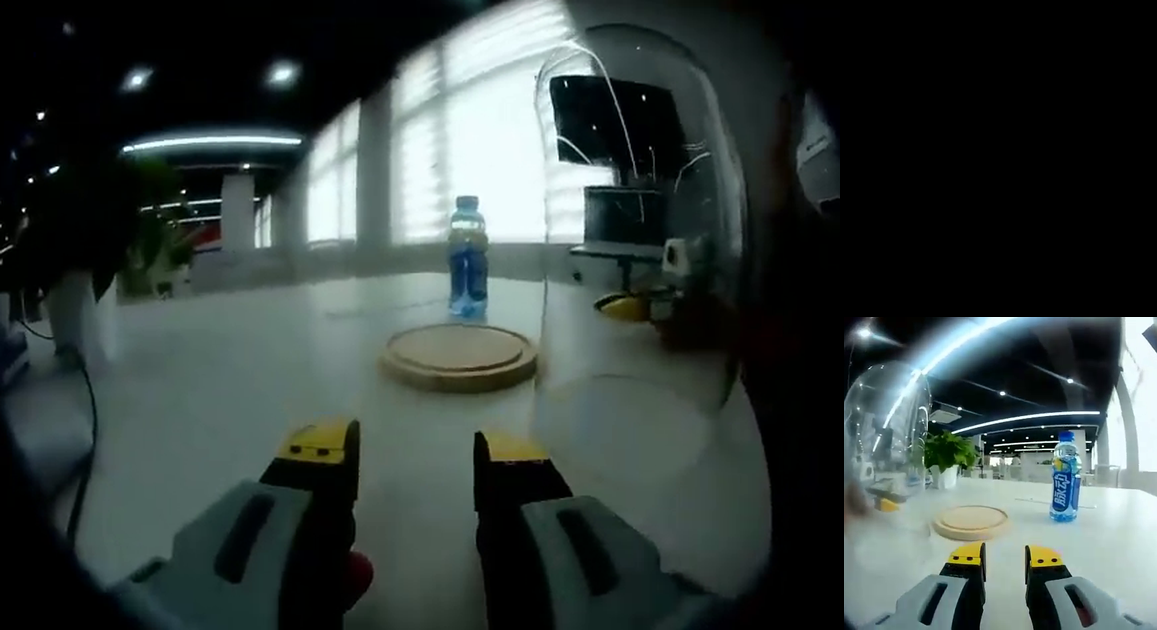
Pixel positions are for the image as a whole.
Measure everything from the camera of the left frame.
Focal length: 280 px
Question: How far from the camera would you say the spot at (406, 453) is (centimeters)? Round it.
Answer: 16 centimeters

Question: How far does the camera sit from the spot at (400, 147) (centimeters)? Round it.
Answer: 217 centimeters

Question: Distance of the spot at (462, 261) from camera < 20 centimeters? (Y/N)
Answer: N

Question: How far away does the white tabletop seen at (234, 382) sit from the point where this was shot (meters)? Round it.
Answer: 0.25 meters

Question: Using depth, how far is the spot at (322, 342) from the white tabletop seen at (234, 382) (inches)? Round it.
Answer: 6 inches

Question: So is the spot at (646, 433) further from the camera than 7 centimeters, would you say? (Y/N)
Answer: Y

